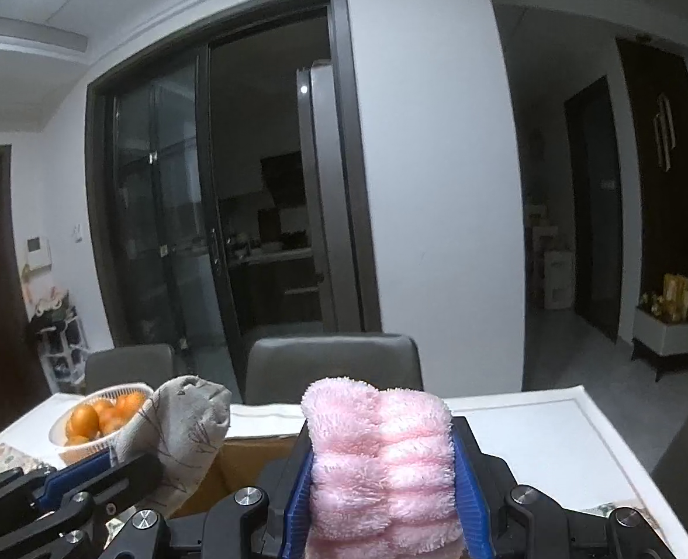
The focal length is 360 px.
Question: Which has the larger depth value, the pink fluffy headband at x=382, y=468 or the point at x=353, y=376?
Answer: The point at x=353, y=376.

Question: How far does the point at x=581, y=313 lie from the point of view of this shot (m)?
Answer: 2.83m.

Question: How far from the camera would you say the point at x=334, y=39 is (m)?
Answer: 1.26m.

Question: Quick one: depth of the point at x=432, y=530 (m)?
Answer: 0.09m.

